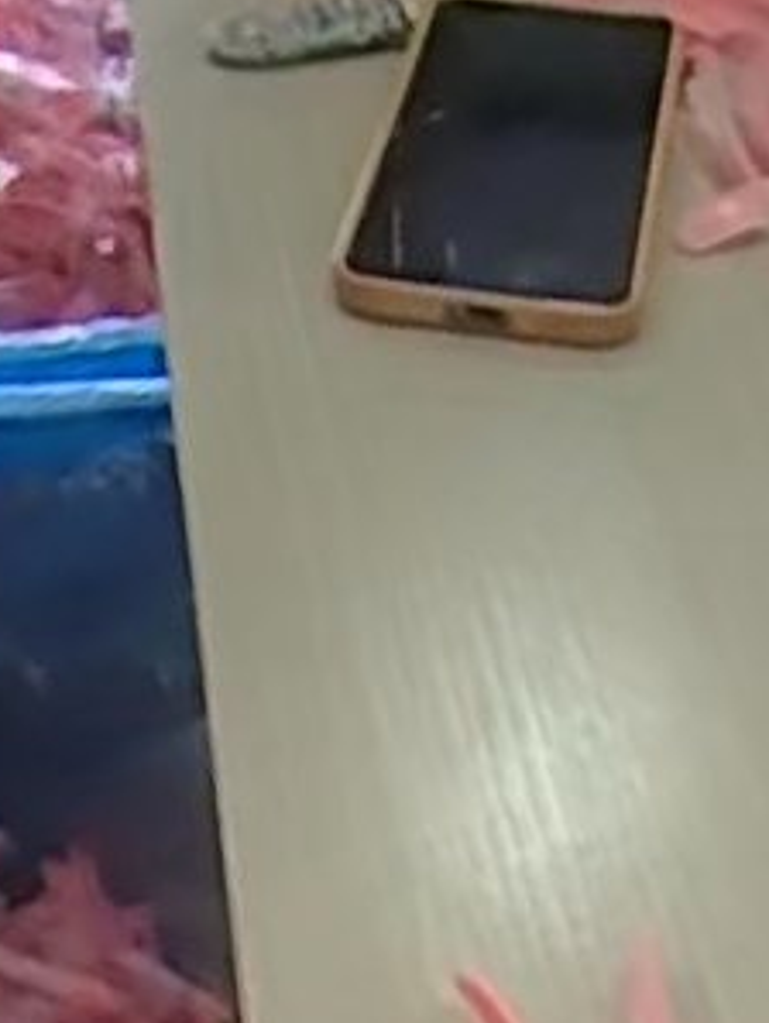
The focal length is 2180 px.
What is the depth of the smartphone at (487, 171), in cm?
58.9
